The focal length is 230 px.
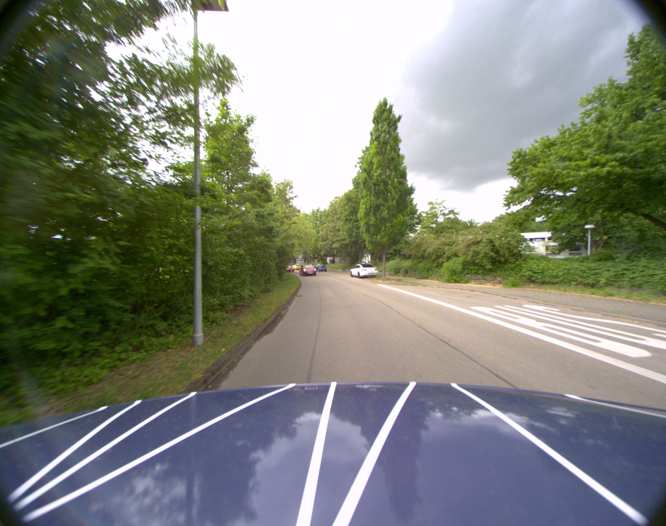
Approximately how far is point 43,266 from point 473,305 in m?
10.2

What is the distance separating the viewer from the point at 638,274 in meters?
8.23

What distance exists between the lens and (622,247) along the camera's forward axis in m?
9.08

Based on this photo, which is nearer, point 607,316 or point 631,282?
point 607,316

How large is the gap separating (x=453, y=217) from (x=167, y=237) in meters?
57.8

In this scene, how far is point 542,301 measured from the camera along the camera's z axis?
839cm

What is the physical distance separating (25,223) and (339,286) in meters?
15.8

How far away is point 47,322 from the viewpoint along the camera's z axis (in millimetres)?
2608

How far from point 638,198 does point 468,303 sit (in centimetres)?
702

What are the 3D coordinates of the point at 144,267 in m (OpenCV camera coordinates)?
(-2.52, 0.03, 3.09)

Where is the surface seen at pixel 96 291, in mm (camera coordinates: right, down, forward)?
(-2973, 329, 2924)

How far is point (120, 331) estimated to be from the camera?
11.0 ft

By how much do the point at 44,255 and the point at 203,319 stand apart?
3506 mm

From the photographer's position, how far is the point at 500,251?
11.8 m

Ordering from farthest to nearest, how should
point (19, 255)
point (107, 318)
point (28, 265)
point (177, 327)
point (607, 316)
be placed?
point (607, 316), point (177, 327), point (107, 318), point (28, 265), point (19, 255)

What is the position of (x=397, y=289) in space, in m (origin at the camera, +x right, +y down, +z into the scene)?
(3.77, 1.43, 13.95)

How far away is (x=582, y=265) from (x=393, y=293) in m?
8.26

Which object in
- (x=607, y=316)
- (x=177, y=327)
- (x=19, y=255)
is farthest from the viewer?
(x=607, y=316)

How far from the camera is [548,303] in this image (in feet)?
25.7

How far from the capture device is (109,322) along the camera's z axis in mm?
3299

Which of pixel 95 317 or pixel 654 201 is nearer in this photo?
pixel 95 317

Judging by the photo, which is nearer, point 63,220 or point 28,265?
point 63,220

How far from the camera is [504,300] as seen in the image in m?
9.22
